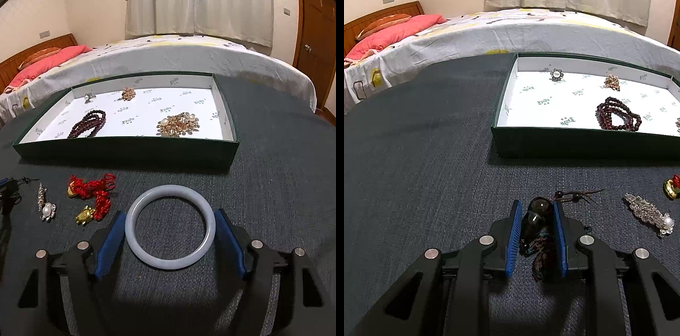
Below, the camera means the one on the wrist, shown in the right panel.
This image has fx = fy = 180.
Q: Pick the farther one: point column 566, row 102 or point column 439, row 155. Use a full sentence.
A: Out of point column 566, row 102 and point column 439, row 155, the one further from the camera is point column 566, row 102.
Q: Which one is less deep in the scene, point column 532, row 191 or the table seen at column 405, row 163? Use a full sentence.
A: Of the two, point column 532, row 191 and the table seen at column 405, row 163, the one nearest the camera is point column 532, row 191.
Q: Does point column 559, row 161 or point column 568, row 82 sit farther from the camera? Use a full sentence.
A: Of point column 559, row 161 and point column 568, row 82, the one farther from the camera is point column 568, row 82.
